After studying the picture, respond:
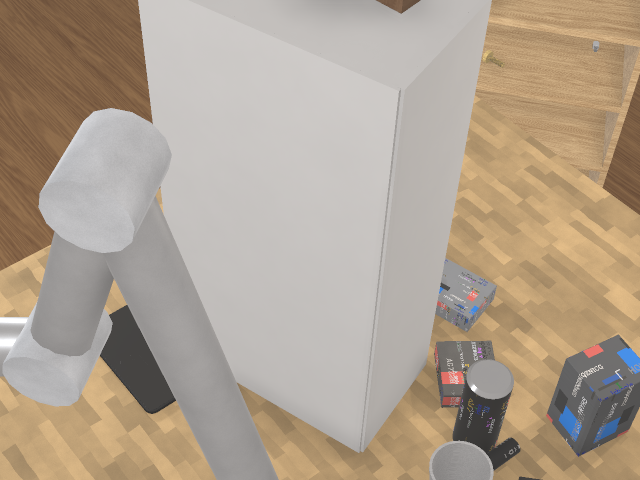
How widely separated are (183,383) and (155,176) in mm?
170

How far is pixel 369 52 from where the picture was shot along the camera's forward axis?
85.9cm

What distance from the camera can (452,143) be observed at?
1.005 m

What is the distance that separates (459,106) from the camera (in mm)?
972

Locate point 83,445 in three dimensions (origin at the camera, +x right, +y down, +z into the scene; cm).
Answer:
(-28.1, 24.4, 123.7)

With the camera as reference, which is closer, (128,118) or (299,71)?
(128,118)

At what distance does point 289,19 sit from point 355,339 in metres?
0.361

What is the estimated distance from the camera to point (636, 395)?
1.198 meters

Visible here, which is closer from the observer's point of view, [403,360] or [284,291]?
[284,291]

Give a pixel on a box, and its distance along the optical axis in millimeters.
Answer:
[463, 296], 1367 millimeters

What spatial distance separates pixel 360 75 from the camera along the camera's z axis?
84.0 cm

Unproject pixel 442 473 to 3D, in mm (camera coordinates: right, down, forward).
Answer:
(138, 264, 1175)

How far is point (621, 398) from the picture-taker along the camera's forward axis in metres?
1.181

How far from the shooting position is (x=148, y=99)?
2776mm

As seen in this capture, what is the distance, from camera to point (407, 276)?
107.3cm

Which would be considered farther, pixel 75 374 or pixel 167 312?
pixel 75 374

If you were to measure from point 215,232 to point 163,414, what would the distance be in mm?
283

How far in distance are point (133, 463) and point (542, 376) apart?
0.519m
